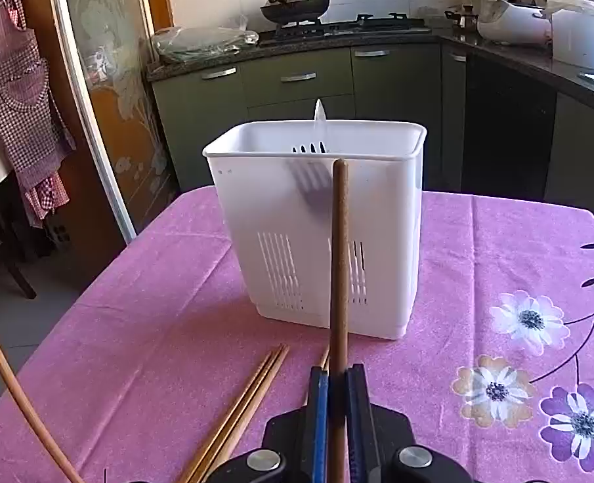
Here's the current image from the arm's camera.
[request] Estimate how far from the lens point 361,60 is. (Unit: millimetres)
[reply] 1613 millimetres.
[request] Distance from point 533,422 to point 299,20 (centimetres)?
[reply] 191.1 centimetres.
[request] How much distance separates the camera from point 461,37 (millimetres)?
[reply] 1441 millimetres.
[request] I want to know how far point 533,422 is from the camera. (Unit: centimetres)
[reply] 22.2 centimetres.
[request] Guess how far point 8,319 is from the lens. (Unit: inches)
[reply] 64.2 inches.
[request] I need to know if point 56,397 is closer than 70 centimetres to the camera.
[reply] Yes.
